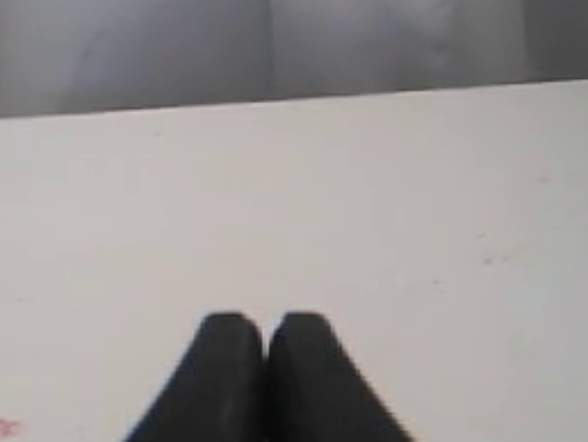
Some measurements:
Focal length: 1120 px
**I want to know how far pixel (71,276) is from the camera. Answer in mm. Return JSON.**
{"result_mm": 539}

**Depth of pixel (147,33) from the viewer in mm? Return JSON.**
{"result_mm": 731}

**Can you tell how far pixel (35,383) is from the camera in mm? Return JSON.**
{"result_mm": 476}

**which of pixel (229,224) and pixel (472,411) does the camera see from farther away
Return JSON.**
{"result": "pixel (229,224)"}

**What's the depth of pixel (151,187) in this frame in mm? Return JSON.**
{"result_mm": 606}

